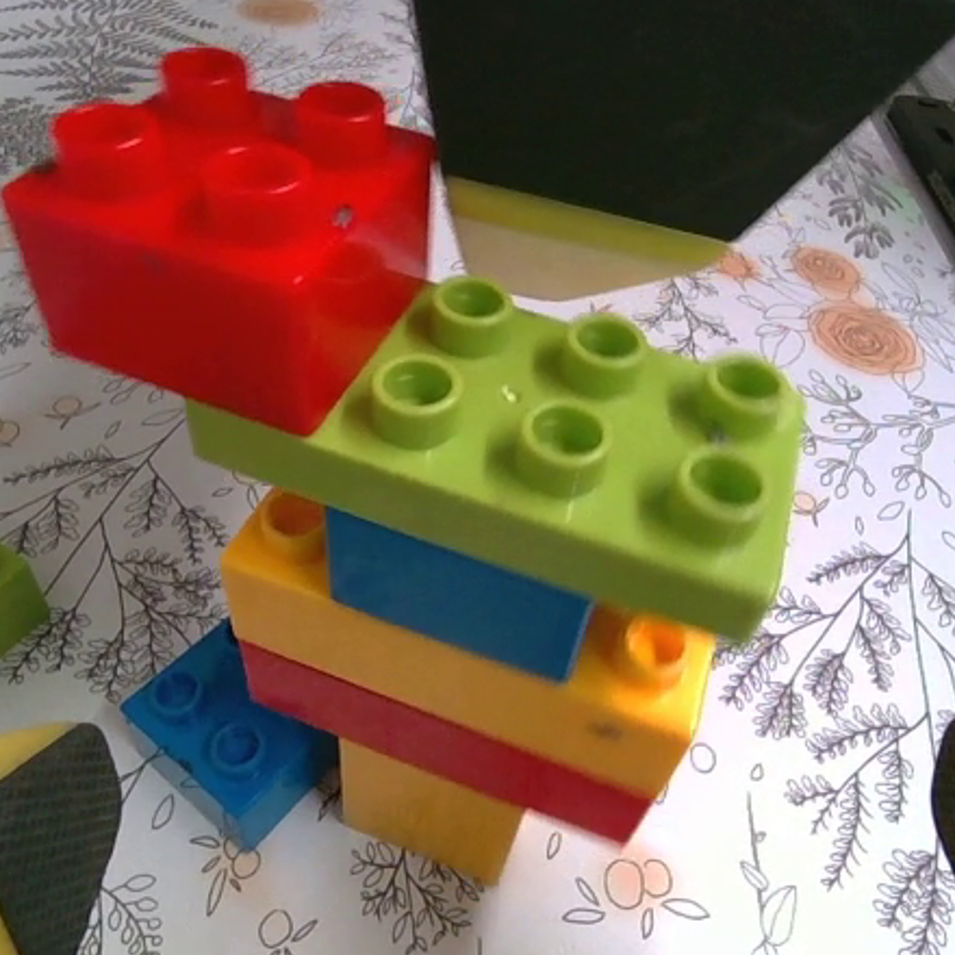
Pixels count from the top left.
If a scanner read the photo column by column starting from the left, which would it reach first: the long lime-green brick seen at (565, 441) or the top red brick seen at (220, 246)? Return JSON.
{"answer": "the top red brick"}
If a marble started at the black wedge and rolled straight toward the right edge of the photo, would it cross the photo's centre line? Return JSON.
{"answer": "no"}
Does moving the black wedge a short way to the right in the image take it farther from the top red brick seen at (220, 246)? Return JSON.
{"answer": "yes"}
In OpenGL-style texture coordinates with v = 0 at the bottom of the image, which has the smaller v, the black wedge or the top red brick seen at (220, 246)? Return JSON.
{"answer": "the top red brick"}
